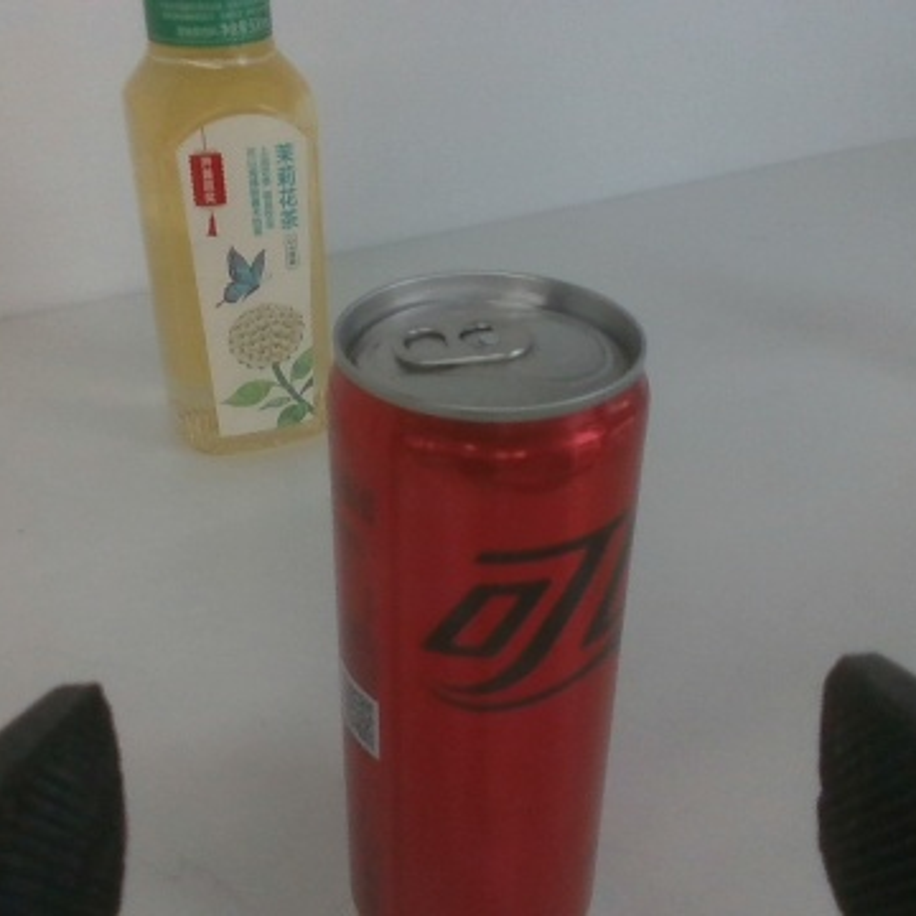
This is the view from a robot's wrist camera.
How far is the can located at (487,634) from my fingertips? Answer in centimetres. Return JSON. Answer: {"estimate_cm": 7.8}
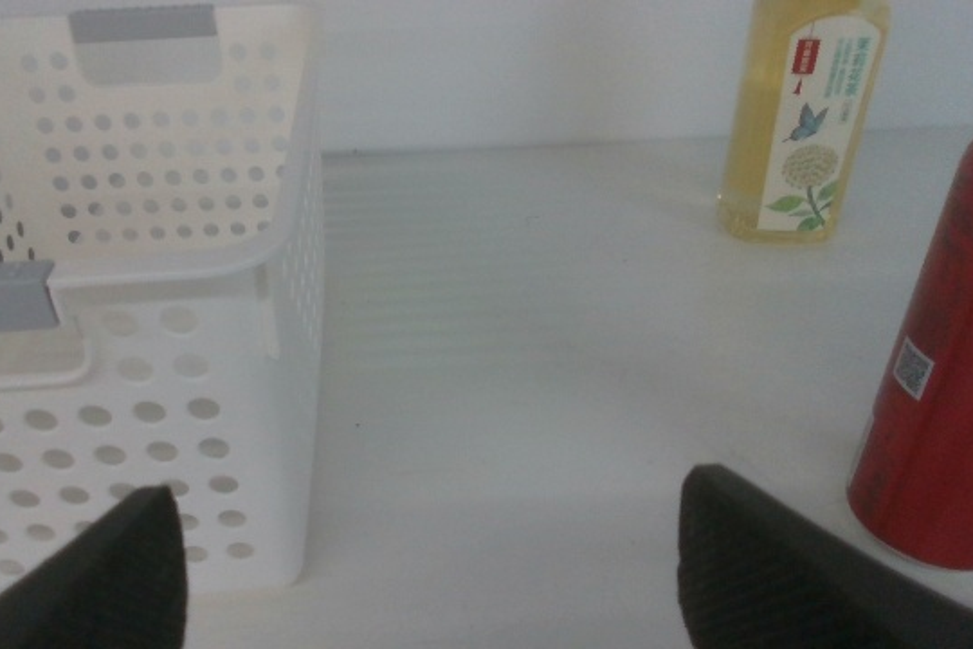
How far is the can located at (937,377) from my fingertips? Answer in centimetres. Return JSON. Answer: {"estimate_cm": 20.9}
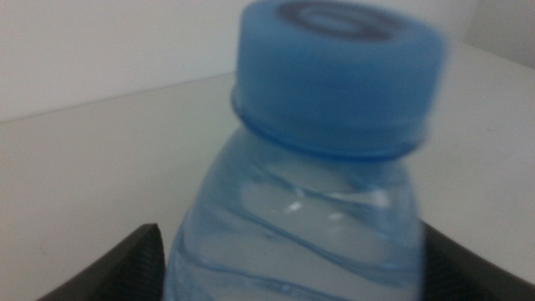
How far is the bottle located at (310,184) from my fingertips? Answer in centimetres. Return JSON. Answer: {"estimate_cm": 17.1}
